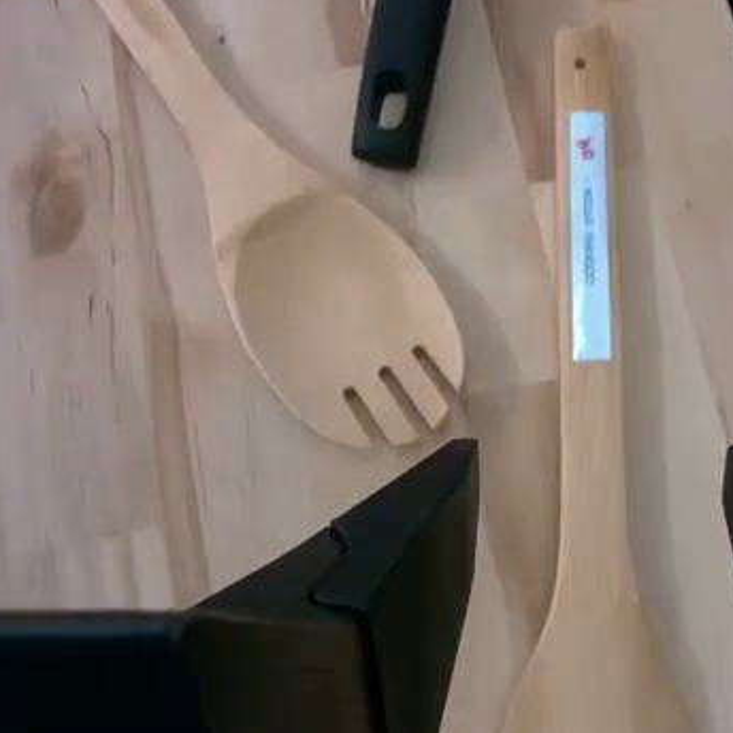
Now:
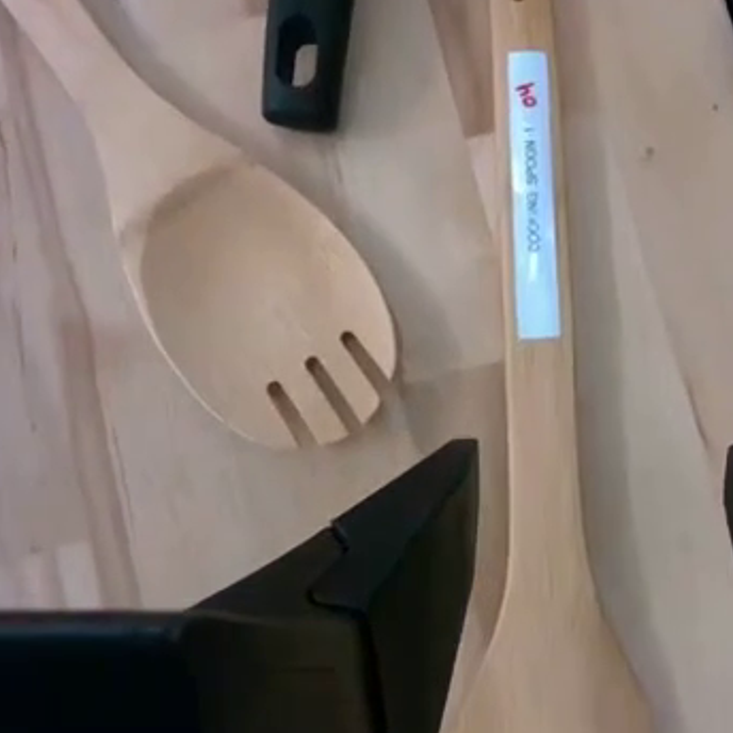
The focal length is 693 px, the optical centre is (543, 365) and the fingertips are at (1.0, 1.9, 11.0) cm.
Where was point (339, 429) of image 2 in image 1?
[410, 432]
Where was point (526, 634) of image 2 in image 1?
[573, 631]
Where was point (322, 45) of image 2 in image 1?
[411, 95]
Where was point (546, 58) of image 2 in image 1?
[603, 119]
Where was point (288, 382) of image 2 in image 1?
[363, 388]
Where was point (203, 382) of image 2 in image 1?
[286, 384]
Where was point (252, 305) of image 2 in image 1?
[334, 318]
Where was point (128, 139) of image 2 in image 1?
[230, 165]
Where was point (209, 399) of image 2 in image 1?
[292, 400]
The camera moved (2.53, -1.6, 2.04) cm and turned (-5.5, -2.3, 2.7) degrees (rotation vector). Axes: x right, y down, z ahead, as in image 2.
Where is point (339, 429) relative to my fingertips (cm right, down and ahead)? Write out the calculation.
Same point in image 1: (410, 432)
Lens distortion: small
Corrected for the turn = (410, 432) rotated by (5.5, 2.3, -2.7) degrees = (441, 371)
Parallax in x = 441 - 339 = 102 px
Pixels from centre = 441 - 543 = -102 px
Depth = (focal length * move right - pixels from centre * move ahead) / parallax = (693 * 2.53 - (-102) * 2.04) / 102 = (1753.29 - (-208.08)) / 102 = 1961.37 / 102 = 19.2 cm
Right of the camera = (x - centre x) * depth / focal length = (339 - 543) * 19.2 / 693 = -5.7 cm
Down from the camera = (y - centre y) * depth / focal length = (429 - 365) * 19.2 / 693 = 1.8 cm
Offset = (right, down, depth) - fingertips = (-5.7, 1.8, 19.2) - (1.0, 1.9, 11.0) = (-6.7, -0.1, 8.2) cm
If I closed now, would that point be between the fingertips? no
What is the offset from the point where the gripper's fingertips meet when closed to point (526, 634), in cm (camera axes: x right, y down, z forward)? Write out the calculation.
Same point in image 1: (573, 631)
Lens distortion: small
Corrected for the turn = (573, 631) rotated by (5.5, 2.3, -2.7) degrees = (610, 556)
Parallax in x = 610 - 526 = 84 px
Pixels from centre = 610 - 543 = 67 px
Depth = (focal length * move right - pixels from centre * move ahead) / parallax = (693 * 2.53 - 67 * 2.04) / 84 = (1753.29 - 136.68) / 84 = 1616.61 / 84 = 19.2 cm
Right of the camera = (x - centre x) * depth / focal length = (526 - 543) * 19.2 / 693 = -0.5 cm
Down from the camera = (y - centre y) * depth / focal length = (634 - 365) * 19.2 / 693 = 7.5 cm
Offset = (right, down, depth) - fingertips = (-0.5, 7.5, 19.2) - (1.0, 1.9, 11.0) = (-1.5, 5.6, 8.2) cm
If I closed now, would that point be between the fingertips? no
